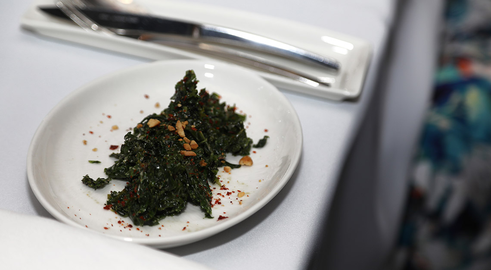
The depth of the green leafy garnish at pixel (x=175, y=160) is 0.307 m.
From where the picture was taken, the metal knife at pixel (x=193, y=32) is about 0.428 m away.
The z-distance from the camera to the surface at (x=271, y=118) is 0.368 m.
